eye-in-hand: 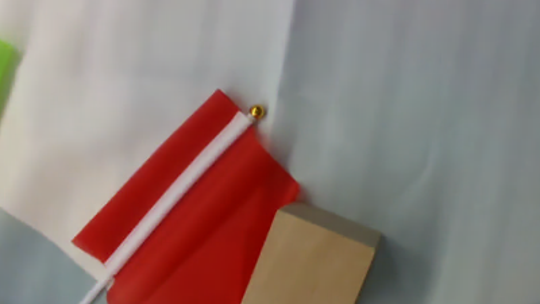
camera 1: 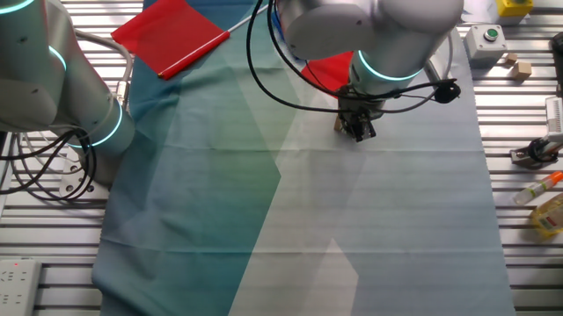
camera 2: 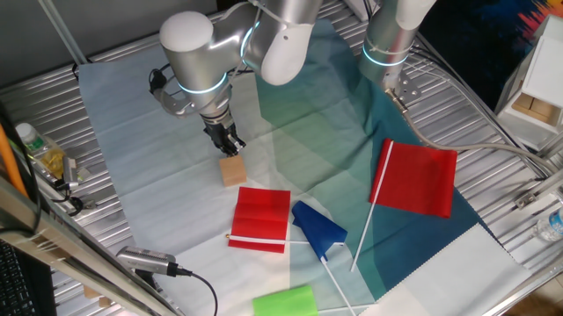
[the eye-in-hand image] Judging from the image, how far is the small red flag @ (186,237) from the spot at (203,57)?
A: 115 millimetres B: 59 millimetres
A
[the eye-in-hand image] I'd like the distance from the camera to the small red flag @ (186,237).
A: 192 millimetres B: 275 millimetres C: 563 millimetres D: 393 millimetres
D
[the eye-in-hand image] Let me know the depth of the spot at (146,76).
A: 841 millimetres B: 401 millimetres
B
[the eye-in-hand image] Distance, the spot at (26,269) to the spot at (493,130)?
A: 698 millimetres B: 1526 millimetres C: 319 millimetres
C
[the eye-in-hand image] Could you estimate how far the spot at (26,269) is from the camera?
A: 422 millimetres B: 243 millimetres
A
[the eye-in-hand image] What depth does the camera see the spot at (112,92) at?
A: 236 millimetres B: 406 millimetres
B
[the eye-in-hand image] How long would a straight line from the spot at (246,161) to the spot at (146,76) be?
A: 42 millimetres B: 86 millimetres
B
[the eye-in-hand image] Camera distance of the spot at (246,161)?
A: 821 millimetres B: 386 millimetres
B
